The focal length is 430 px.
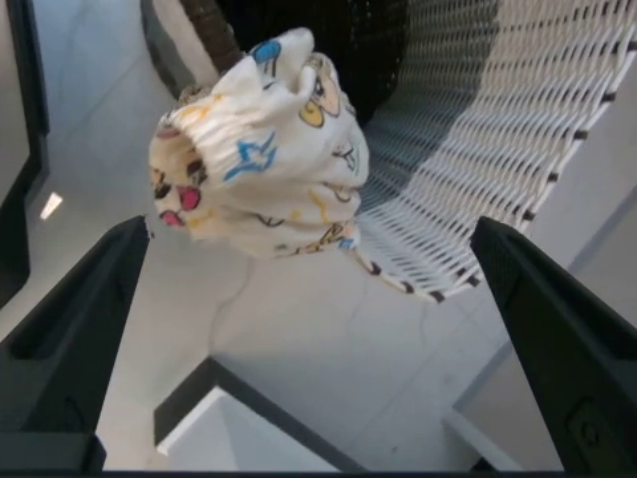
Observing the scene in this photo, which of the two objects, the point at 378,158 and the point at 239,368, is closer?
the point at 378,158

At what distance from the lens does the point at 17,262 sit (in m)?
0.424

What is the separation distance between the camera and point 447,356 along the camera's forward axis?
39.36 inches

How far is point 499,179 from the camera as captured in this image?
394mm

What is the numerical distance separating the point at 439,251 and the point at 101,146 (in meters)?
0.493

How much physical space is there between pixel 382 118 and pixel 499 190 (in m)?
0.222

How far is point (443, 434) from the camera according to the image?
107.4cm

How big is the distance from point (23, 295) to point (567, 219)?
107.9 centimetres

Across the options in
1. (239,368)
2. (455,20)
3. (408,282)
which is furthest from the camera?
(239,368)

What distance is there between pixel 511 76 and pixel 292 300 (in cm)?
52.8

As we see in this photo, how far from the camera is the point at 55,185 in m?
0.588

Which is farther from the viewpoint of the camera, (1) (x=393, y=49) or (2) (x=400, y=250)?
(1) (x=393, y=49)

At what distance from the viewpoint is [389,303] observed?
0.898m

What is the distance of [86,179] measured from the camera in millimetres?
603

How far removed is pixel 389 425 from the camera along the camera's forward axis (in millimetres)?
1000

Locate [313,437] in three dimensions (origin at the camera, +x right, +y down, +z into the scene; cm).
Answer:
(-1.0, 41.9, 90.4)

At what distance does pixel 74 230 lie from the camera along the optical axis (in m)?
0.620

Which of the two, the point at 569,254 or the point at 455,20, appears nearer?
the point at 455,20

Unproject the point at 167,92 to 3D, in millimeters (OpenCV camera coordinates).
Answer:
(-221, -216, 610)

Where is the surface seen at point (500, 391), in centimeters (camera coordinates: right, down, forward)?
(41.3, 34.6, 101.4)

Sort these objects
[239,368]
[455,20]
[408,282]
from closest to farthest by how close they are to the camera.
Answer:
1. [408,282]
2. [455,20]
3. [239,368]

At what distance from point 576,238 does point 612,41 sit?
2.542ft

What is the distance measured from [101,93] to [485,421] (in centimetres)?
100.9
